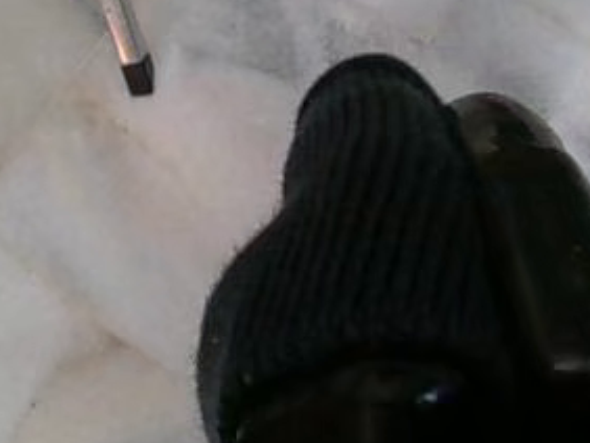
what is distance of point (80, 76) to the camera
30.5 inches
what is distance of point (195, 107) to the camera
29.3 inches
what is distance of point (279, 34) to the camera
29.4 inches
